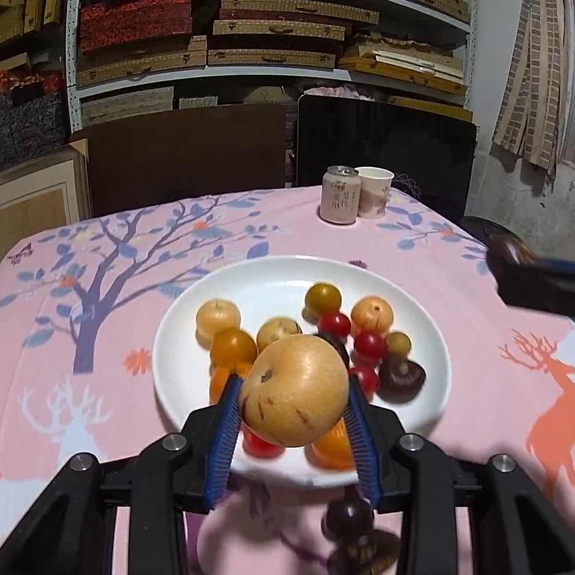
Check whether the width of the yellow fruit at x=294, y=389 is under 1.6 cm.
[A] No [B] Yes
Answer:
A
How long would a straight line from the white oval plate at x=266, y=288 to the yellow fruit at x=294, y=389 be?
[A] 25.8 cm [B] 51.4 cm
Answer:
A
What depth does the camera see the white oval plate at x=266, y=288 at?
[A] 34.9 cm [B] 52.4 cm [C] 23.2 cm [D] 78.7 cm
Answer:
A
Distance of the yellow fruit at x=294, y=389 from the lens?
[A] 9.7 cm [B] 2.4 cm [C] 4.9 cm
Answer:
A
